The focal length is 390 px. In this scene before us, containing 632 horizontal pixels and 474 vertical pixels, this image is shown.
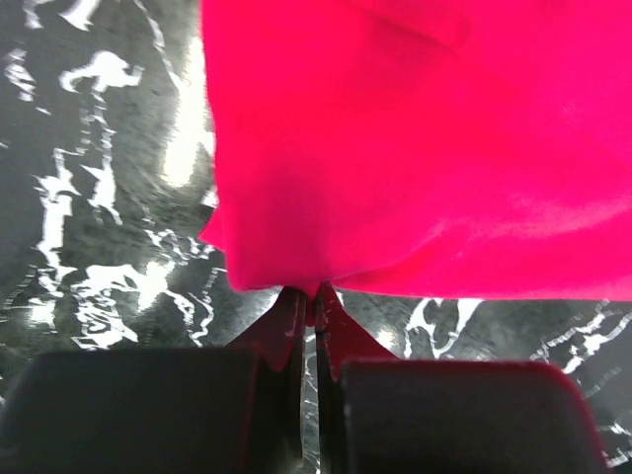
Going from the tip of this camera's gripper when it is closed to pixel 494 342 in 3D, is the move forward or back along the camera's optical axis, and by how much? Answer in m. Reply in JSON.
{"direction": "forward", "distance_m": 0.021}

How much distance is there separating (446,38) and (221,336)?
0.139m

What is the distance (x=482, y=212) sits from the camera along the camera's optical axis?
0.124m

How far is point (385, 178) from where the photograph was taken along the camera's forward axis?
118 millimetres

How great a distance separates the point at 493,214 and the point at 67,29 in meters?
0.136

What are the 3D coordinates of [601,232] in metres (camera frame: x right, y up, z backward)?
(0.096, 0.003, -0.128)

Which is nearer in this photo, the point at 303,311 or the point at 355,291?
the point at 303,311

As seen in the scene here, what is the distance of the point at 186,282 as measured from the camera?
0.499 ft

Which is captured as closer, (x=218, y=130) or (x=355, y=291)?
(x=218, y=130)

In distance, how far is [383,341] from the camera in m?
0.088

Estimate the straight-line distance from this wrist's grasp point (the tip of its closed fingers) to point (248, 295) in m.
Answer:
0.027

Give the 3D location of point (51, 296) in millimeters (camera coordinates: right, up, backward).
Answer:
(-109, -23, -156)

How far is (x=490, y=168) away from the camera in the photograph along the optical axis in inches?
4.58

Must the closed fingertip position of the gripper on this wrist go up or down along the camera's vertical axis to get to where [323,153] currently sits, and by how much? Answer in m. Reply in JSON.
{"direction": "up", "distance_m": 0.045}

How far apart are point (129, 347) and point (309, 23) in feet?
0.497

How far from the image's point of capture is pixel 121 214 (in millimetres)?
135

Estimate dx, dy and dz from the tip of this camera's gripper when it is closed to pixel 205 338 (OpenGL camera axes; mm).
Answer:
(-47, -24, -20)

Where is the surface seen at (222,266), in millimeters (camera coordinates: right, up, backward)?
(-36, -10, -147)

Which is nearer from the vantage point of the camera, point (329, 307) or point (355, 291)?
point (329, 307)

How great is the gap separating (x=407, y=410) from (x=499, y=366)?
14 millimetres

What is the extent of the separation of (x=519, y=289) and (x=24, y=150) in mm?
178

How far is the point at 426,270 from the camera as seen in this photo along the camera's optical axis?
13.8cm

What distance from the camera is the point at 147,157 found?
0.124 meters

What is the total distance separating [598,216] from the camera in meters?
0.125
